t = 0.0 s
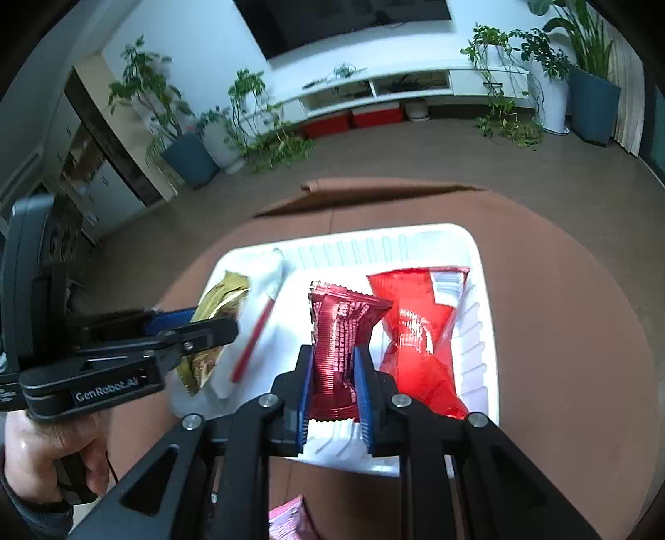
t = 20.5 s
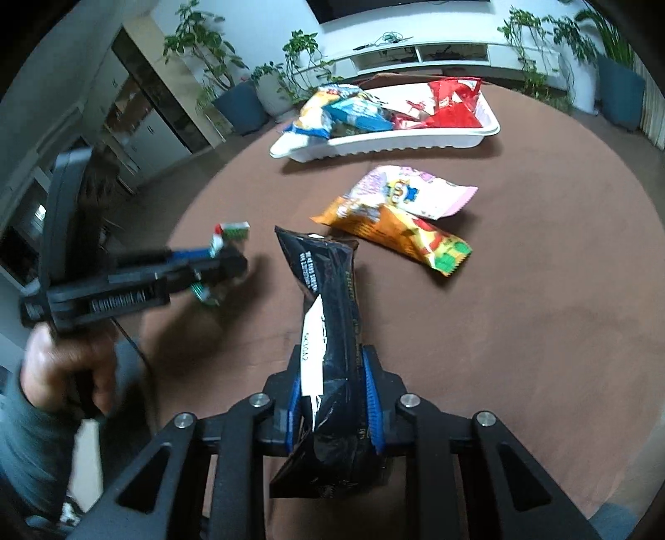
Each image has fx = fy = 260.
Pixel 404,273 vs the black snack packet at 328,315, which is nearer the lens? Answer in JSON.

{"answer": "black snack packet at 328,315"}

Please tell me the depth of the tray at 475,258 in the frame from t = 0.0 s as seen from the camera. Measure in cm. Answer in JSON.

{"answer_cm": 17.6}

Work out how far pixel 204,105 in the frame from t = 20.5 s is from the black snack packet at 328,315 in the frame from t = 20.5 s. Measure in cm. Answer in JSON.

{"answer_cm": 296.9}

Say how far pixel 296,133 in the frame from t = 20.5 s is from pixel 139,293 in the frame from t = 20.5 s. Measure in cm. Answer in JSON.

{"answer_cm": 21.7}

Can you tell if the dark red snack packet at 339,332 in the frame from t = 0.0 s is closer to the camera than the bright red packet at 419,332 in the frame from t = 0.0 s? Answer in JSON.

{"answer": true}

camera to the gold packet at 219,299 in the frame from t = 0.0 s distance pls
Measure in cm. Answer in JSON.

{"answer_cm": 15.2}

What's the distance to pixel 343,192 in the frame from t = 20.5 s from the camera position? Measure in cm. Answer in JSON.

{"answer_cm": 22.4}

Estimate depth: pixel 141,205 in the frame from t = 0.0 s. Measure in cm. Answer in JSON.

{"answer_cm": 231.8}

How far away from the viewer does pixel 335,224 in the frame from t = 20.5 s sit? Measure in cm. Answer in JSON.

{"answer_cm": 18.2}

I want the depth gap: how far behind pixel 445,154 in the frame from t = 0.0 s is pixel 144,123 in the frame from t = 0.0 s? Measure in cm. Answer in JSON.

{"answer_cm": 55.3}

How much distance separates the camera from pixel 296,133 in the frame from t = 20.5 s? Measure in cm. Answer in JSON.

{"answer_cm": 23.2}

